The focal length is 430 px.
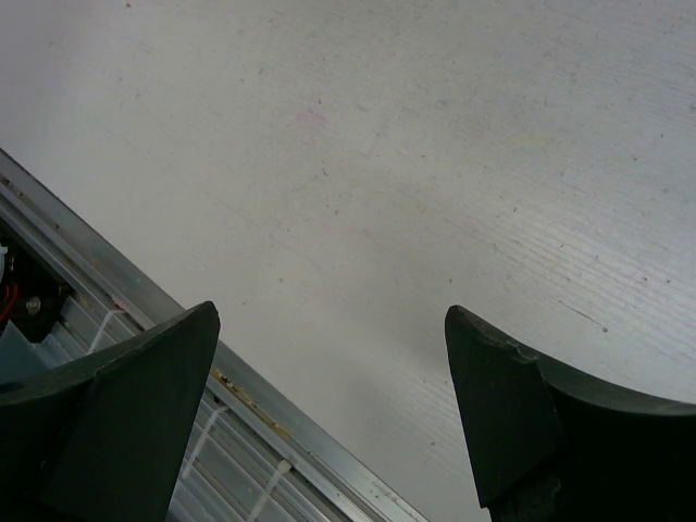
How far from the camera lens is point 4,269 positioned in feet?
1.417

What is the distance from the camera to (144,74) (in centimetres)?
41.2

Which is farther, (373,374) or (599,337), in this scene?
(373,374)

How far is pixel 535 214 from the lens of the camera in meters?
0.258

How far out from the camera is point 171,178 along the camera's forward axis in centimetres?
38.2

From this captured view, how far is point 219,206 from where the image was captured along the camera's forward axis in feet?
1.167

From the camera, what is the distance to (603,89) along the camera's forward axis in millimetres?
250

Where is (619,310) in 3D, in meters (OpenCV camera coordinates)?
(0.151, 0.024, 0.235)

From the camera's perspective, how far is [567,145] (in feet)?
0.835

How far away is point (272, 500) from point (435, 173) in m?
0.261

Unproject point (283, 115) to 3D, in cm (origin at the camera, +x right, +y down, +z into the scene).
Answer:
(-5.2, -12.1, 34.0)

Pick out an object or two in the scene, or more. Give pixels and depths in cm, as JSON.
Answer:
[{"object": "aluminium rail", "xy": [272, 419], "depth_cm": 31.7}]

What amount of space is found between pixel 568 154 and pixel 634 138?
0.035 metres

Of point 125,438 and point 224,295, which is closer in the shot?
point 125,438

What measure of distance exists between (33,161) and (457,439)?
518 millimetres

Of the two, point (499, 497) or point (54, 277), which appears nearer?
point (499, 497)

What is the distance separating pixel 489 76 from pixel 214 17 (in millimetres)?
258

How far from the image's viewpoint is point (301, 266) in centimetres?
31.8
